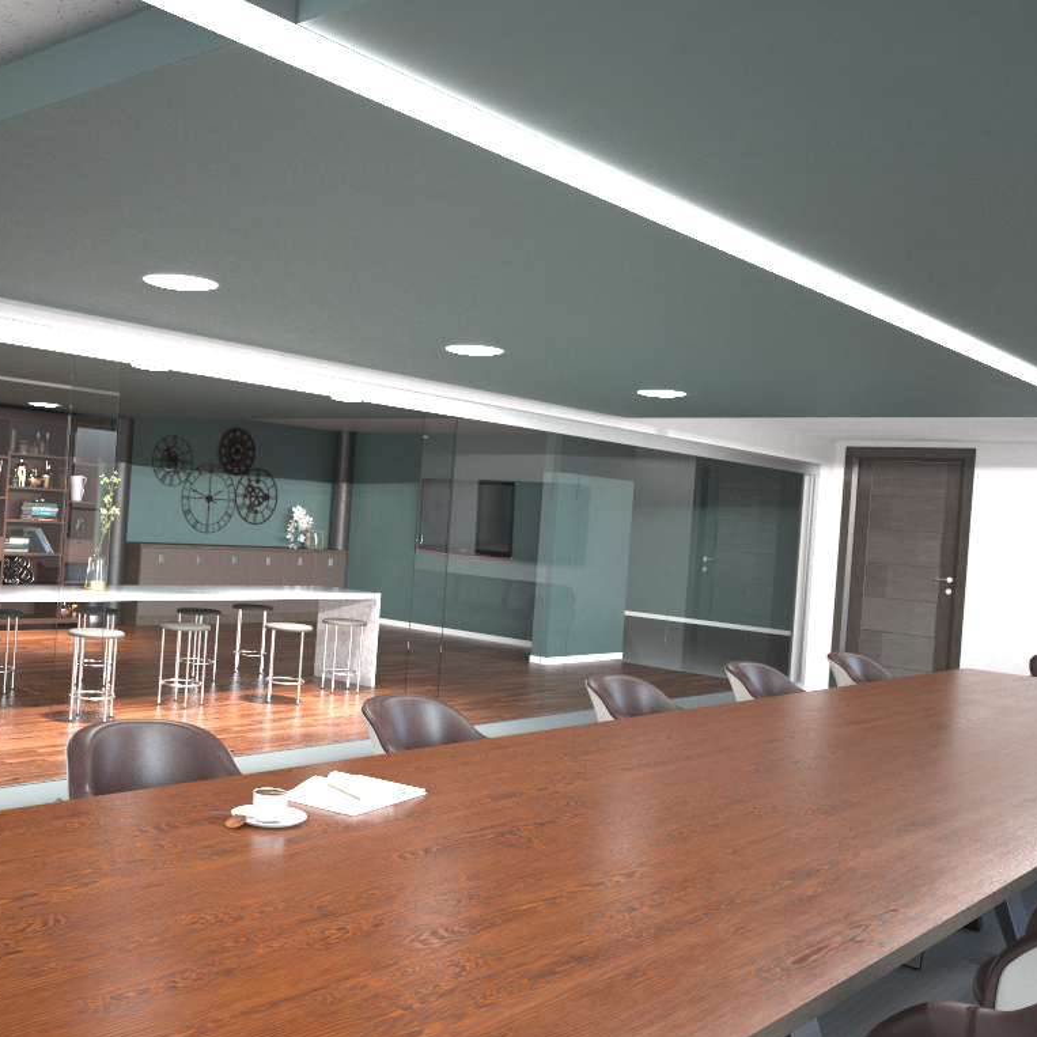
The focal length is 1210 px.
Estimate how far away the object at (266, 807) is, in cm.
232.2
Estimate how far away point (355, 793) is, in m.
2.552
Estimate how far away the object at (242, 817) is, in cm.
228.9
